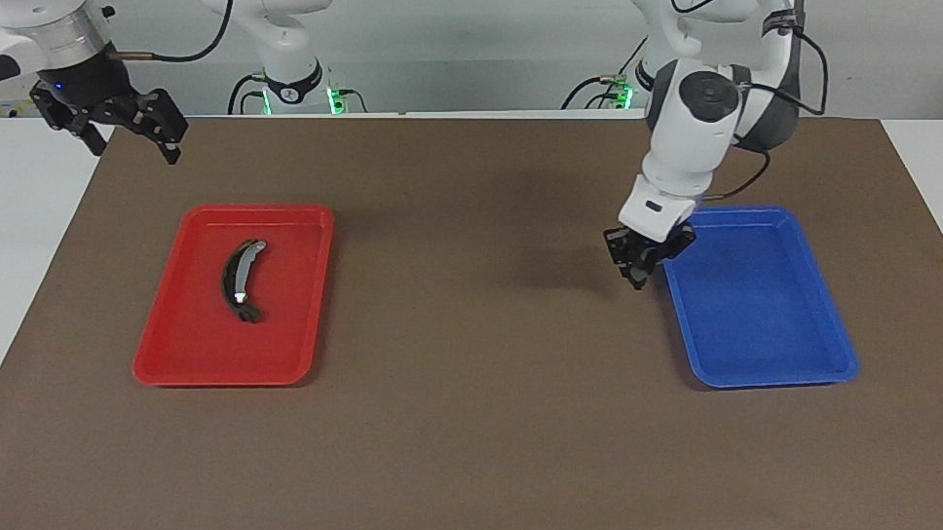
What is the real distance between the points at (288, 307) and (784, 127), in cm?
77.3
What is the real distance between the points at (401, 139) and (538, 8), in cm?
79.0
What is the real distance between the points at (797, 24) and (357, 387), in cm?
77.6
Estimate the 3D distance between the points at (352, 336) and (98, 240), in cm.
49.8
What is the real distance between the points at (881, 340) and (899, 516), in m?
0.275
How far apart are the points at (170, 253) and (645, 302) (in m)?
0.806
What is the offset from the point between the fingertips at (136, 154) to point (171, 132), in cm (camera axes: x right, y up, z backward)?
7.3, 1.7, 6.0
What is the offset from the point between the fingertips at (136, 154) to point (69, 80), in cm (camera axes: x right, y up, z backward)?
2.0, 5.2, 14.6
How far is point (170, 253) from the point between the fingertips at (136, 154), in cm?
34.1
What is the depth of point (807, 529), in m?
0.803
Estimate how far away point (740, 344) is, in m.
0.957
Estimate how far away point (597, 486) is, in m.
0.832
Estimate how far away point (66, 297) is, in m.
0.986
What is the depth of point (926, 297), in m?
1.022
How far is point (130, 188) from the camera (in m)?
1.118
